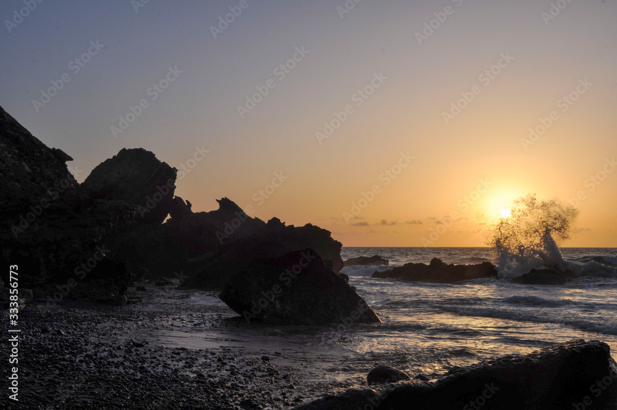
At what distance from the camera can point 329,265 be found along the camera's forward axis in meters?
20.0

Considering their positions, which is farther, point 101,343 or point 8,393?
point 101,343

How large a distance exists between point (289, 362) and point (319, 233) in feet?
96.1

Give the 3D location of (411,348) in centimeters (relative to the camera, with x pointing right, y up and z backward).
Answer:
(229, -320, -995)

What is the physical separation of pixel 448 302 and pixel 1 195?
17337 millimetres

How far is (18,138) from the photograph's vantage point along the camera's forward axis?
1485 centimetres

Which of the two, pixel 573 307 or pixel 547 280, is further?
pixel 547 280

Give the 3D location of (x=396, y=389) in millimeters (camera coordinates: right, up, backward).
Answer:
(954, -2006, -4848)

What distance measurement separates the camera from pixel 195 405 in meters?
5.34

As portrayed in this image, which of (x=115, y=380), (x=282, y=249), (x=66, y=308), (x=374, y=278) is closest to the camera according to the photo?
(x=115, y=380)

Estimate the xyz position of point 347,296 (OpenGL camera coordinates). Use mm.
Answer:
(1207, -2803, -13758)

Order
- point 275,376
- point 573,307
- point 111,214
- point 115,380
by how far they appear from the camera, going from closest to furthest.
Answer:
point 115,380 → point 275,376 → point 111,214 → point 573,307

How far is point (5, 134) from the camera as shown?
48.2ft

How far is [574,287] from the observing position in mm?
28031

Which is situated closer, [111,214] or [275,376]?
[275,376]

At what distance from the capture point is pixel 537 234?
36188 mm

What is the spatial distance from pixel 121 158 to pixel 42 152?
21.1 metres

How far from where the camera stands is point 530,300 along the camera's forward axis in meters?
19.2

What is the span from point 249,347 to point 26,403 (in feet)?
16.1

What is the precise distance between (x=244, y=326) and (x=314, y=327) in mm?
1976

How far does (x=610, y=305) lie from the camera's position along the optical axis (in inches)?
717

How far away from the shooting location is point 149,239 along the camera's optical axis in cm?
3503

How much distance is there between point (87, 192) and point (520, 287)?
25704 mm
